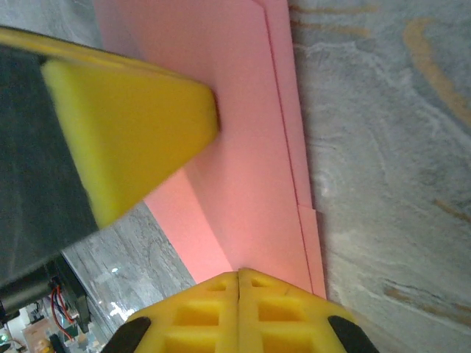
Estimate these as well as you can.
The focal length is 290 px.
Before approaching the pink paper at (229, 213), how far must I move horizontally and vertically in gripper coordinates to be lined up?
Left by 0.3 cm / up by 2.4 cm.
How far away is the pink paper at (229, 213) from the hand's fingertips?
2.5 cm.
